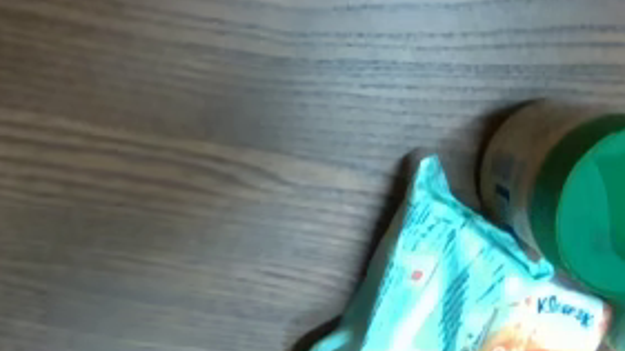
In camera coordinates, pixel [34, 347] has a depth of 32.9cm.
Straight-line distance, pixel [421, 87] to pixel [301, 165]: 6.3cm.
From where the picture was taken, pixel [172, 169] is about 32.0cm away.
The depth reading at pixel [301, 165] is 32.6cm.
